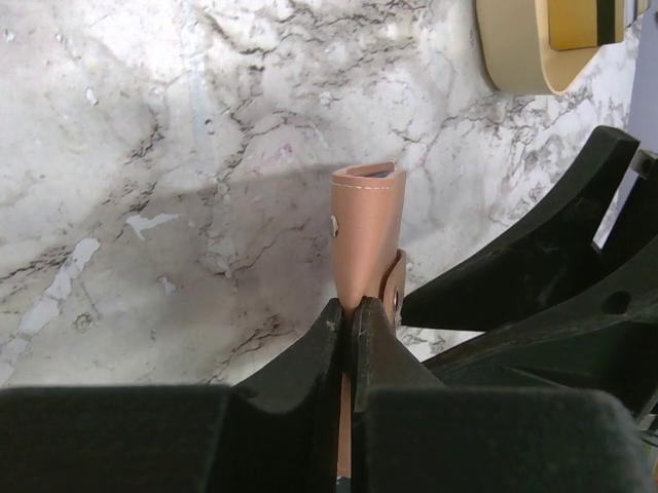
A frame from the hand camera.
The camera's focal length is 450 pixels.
[INFO] point (80, 259) distance from viewpoint: 6.2 in
[INFO] point-to-point distance point (146, 365)–point (46, 24): 4.7 in
[INFO] point (595, 317) distance from lens: 5.2 in
[INFO] point (593, 160) distance from point (532, 329): 3.1 in
[INFO] point (593, 160) vs point (46, 24) farther: Point (593, 160)
[INFO] depth to point (146, 365): 7.0 in
[INFO] point (532, 329) depth from viewpoint: 5.8 in
